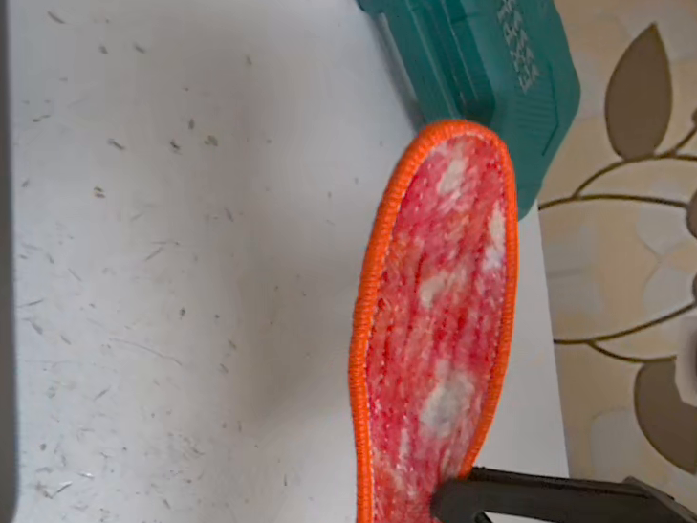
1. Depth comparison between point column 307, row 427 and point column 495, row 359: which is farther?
Point column 307, row 427.
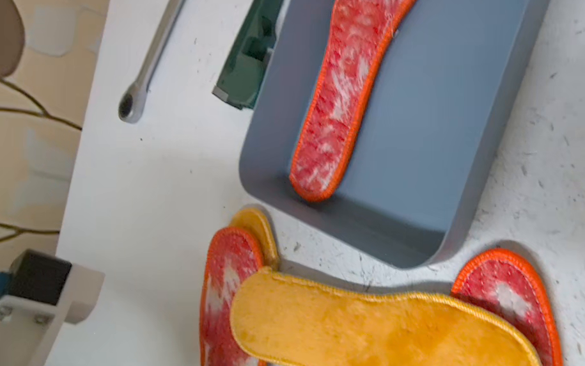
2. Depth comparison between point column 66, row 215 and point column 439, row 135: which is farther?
Point column 66, row 215.
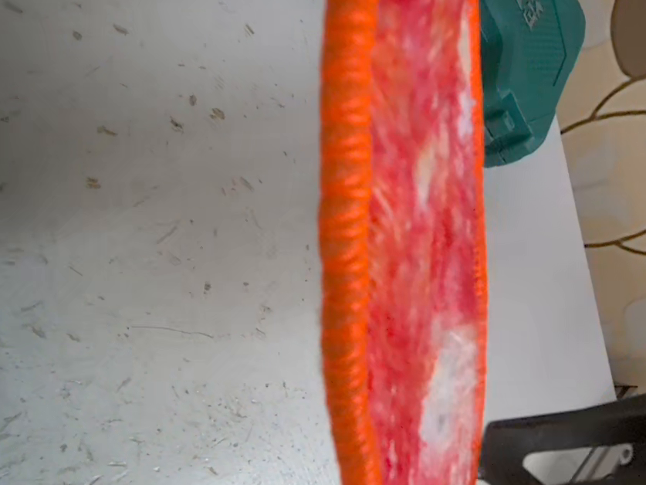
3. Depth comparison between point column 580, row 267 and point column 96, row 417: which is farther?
Point column 580, row 267.
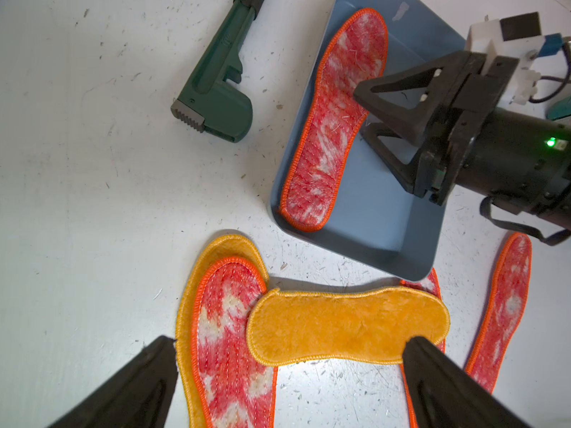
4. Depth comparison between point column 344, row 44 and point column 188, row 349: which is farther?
Point column 344, row 44.
